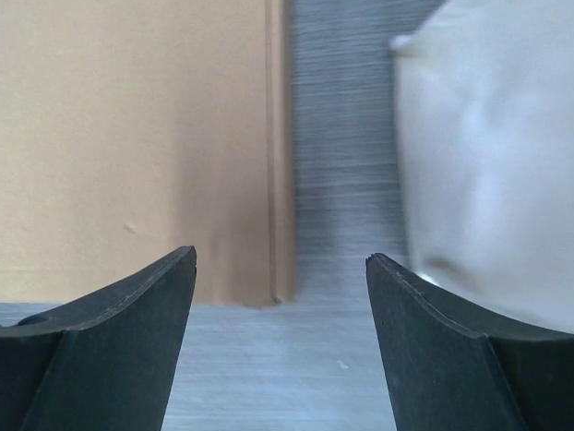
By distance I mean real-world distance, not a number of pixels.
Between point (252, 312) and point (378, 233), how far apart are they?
9.0 cm

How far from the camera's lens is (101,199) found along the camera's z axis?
0.754ft

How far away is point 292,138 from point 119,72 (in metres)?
0.12

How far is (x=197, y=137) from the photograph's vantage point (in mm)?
223

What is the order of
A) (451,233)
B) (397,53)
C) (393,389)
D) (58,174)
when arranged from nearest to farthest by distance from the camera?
(393,389), (451,233), (397,53), (58,174)

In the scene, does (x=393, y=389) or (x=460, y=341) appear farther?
(x=393, y=389)

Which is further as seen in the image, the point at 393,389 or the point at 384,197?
the point at 384,197

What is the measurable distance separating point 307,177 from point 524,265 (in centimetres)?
12.4

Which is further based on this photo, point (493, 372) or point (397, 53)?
point (397, 53)

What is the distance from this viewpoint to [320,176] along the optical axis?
21.5 cm

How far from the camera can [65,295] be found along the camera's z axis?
9.14 inches

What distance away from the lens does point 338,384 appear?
214mm

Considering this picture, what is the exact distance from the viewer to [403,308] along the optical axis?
105mm

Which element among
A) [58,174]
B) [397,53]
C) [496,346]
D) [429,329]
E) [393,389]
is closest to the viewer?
[496,346]

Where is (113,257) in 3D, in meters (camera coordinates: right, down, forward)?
(-0.111, 0.027, 0.229)

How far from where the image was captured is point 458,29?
6.87 inches

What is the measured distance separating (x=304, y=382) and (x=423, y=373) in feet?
0.47

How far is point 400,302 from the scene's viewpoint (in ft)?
0.35

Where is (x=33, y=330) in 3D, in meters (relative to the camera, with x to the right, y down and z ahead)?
(-0.045, 0.020, 0.063)

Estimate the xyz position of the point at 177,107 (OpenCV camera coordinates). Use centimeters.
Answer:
(-6.8, -6.7, 22.4)

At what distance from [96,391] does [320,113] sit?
18.1 cm

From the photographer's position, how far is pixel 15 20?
236 millimetres

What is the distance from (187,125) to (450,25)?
0.507 ft
